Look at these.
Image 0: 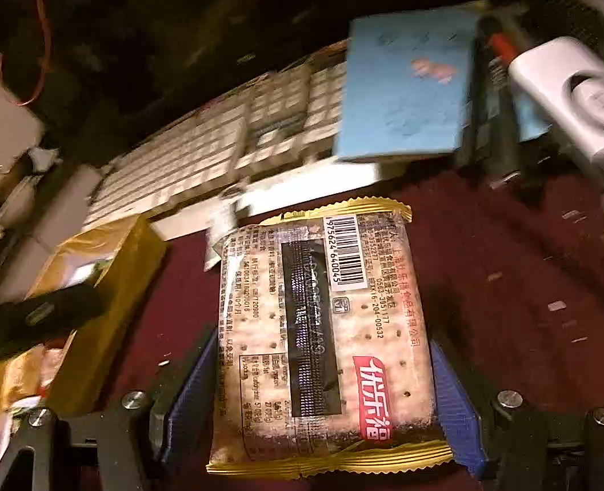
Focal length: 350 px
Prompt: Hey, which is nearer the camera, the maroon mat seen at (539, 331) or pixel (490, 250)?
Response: The maroon mat seen at (539, 331).

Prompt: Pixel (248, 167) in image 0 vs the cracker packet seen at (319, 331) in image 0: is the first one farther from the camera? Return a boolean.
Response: True

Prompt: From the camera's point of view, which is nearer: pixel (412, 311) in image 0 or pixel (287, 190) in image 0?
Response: Pixel (412, 311) in image 0.

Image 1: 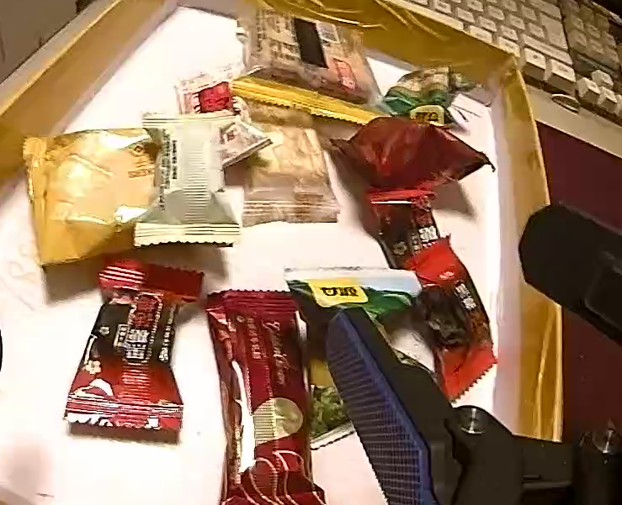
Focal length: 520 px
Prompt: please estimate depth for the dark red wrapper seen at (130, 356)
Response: 6.0 in.

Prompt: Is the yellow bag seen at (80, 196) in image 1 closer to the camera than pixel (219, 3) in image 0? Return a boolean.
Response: True

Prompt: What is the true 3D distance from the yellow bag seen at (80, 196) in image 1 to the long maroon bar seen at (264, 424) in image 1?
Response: 3.9 in.

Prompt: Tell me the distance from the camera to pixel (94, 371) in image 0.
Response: 8.2 in.

